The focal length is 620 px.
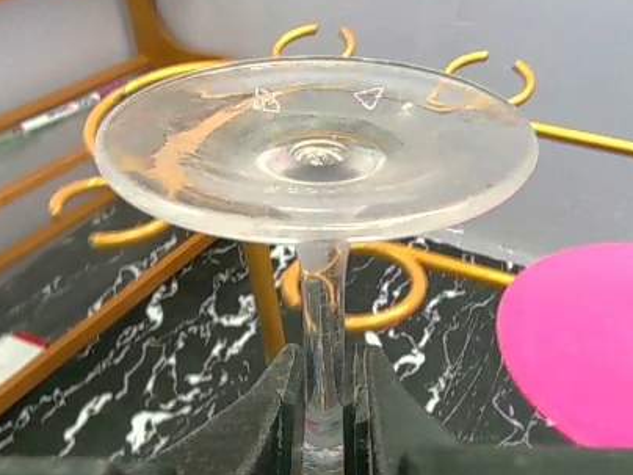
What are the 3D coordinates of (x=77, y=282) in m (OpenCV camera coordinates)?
(-0.251, 0.049, 0.668)

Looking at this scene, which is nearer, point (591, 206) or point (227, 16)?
point (591, 206)

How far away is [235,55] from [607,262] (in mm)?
652

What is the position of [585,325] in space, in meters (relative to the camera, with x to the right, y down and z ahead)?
(0.060, 0.019, 0.131)

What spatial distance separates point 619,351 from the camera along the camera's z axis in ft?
0.410

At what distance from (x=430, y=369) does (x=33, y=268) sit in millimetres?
441

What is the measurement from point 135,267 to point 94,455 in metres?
0.238

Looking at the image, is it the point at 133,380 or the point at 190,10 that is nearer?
the point at 133,380

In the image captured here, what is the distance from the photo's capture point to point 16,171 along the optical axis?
24.64 inches

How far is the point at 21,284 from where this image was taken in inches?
26.45

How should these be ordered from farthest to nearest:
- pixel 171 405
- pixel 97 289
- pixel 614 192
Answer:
pixel 97 289, pixel 614 192, pixel 171 405

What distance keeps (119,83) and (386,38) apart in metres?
0.312

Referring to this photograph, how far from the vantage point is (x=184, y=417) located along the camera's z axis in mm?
520

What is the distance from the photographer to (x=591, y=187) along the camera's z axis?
606 mm

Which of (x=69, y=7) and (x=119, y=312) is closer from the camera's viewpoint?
(x=119, y=312)

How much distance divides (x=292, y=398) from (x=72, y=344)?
1.698 feet

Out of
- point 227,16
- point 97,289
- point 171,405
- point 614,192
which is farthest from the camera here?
point 227,16

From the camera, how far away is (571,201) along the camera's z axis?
0.625 metres

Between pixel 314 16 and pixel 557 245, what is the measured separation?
356 millimetres

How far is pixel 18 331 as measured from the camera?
615 mm

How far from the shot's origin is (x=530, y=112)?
60.2 centimetres

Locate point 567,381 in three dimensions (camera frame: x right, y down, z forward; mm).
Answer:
(50, 29, 117)

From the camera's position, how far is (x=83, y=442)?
1.661 ft
